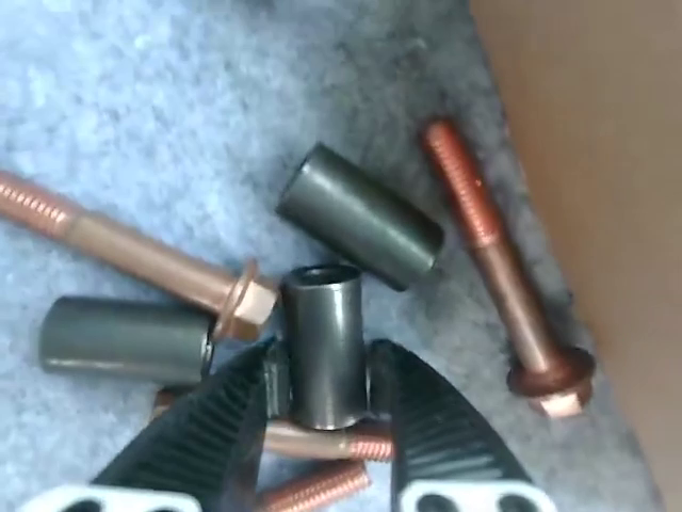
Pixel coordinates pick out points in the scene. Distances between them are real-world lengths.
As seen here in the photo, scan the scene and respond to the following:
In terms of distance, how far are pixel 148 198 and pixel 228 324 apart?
0.119ft

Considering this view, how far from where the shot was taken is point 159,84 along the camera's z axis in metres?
0.110

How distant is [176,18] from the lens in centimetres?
10.7

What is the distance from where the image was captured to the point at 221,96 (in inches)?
4.40

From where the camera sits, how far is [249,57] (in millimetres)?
110

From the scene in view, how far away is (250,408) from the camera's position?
0.100 meters

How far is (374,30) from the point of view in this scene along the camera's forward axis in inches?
4.36

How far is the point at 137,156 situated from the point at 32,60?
0.030 m

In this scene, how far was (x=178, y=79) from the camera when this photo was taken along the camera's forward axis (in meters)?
0.110

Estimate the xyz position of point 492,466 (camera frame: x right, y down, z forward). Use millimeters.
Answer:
(25, 36, 83)

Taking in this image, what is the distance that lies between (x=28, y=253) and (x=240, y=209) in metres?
0.052

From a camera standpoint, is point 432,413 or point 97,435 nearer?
point 432,413

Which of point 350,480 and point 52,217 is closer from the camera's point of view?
point 52,217

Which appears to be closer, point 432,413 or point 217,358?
point 432,413

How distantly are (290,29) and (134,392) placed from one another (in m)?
0.099

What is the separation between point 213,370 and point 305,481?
0.039 meters

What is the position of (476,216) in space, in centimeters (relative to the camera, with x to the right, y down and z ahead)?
(3.0, -0.9, 11.3)

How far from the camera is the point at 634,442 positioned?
14.2cm

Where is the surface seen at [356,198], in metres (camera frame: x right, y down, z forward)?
(0.002, -0.013, 0.107)

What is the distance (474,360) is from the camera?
0.133 metres
